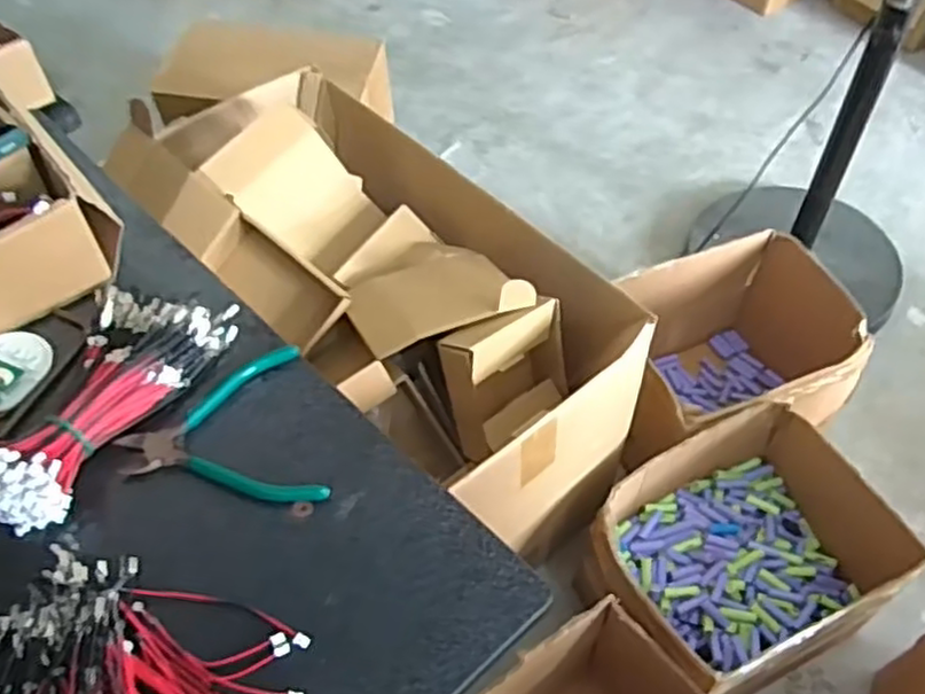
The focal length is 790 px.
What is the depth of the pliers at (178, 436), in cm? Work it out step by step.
Edges: (119, 441), (331, 496)
Actual size parallel to the image plane ≈ 12.9 cm
Apparent size = √((331 - 119)² + (496 - 441)²) = 219 px
Depth = focal length · actual size / apparent size = 790 · 12.9 / 219 = 46.5 cm
